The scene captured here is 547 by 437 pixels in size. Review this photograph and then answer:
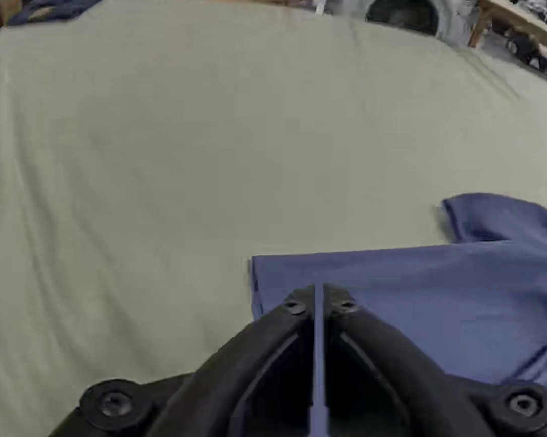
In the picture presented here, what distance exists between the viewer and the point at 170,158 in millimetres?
290

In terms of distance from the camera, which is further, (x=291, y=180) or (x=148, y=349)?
(x=291, y=180)

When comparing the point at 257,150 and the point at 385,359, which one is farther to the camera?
the point at 257,150

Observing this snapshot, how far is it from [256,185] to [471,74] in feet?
2.049

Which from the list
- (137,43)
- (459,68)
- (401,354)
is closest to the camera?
(401,354)

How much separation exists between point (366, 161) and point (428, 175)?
8.3 cm

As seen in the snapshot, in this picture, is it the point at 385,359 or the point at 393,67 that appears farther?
the point at 393,67

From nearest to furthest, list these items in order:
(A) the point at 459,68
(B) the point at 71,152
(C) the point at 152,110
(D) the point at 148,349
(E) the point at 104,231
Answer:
(D) the point at 148,349, (E) the point at 104,231, (B) the point at 71,152, (C) the point at 152,110, (A) the point at 459,68

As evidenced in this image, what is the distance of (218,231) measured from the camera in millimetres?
253

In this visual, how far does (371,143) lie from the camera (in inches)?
13.27

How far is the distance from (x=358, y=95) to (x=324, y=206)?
0.224 meters

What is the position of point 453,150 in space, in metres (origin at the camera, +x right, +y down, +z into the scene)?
(0.257, -0.090, 0.349)

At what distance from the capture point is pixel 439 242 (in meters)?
0.267

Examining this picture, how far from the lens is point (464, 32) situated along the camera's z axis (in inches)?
35.75

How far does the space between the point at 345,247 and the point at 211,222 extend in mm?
122

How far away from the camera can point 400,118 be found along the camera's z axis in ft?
1.228

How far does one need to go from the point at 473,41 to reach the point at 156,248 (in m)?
1.519

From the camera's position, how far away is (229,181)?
28.3 centimetres

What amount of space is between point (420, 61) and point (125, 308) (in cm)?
68.0

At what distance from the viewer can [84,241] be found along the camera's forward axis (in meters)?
0.227

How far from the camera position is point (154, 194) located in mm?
264

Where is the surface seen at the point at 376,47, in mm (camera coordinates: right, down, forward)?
(220, -369, 519)

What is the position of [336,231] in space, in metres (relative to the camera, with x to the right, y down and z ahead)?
(0.058, 0.013, 0.265)
